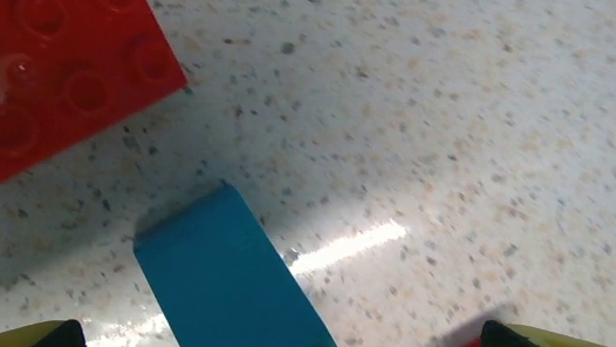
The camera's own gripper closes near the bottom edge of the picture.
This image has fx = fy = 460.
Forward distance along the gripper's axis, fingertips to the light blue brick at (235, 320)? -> 1.2 centimetres
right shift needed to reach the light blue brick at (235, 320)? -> no
